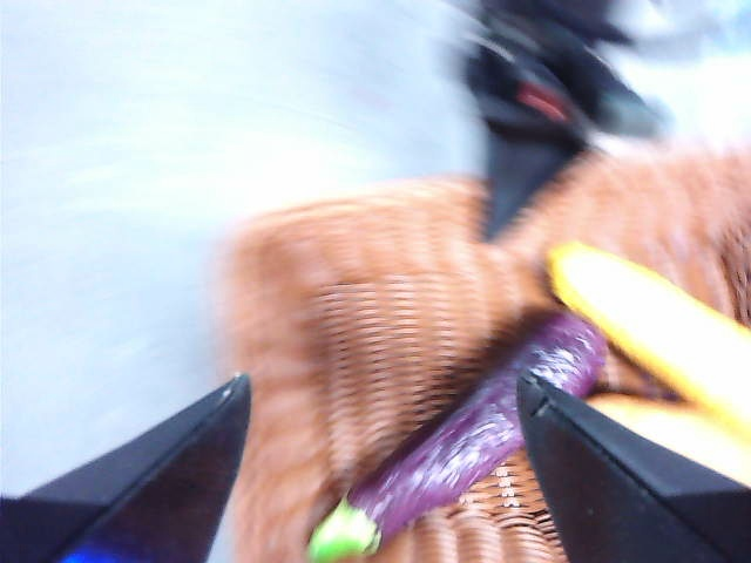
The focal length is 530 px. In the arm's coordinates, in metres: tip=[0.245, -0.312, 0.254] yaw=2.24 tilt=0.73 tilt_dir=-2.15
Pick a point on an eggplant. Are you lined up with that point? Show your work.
Eggplant: at (481, 435)
Where the gripper would land if lowered straight down: (458, 424)
Error right in the picture ≈ 0.011 m
Error up in the picture ≈ -0.006 m
Picture right, in the arm's axes = (cos(yaw), sin(yaw)) = (cos(2.24), sin(2.24)) = (-0.620, 0.784)
Picture up, in the arm's axes = (-sin(yaw), cos(yaw)) = (-0.784, -0.620)
Move = error right × picture right + error up × picture up = 0.011 × (-0.620, 0.784) + (-0.006) × (-0.784, -0.620) = (-0.002, 0.012) m
Target = tip + move = (0.245, -0.312) + (-0.002, 0.012) = (0.243, -0.300) m
Length of the move = √((-0.002)² + 0.012²) = 0.012 m
Lined up (within 0.02 m)? 0.012 < 0.02, so yes
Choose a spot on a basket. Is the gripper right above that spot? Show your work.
Basket: at (353, 305)
Where the gripper would land if lowered straight down: (458, 424)
Error right in the picture ≈ -0.054 m
Error up in the picture ≈ 0.063 m
Picture right, in the arm's axes = (cos(yaw), sin(yaw)) = (cos(2.24), sin(2.24)) = (-0.620, 0.784)
Picture up, in the arm's axes = (-sin(yaw), cos(yaw)) = (-0.784, -0.620)
Move = error right × picture right + error up × picture up = -0.054 × (-0.620, 0.784) + 0.063 × (-0.784, -0.620) = (-0.016, -0.081) m
Target = tip + move = (0.245, -0.312) + (-0.016, -0.081) = (0.229, -0.393) m
Length of the move = √((-0.016)² + (-0.081)²) = 0.083 m
Lined up (within 0.02 m)? 0.083 ≥ 0.02, so no
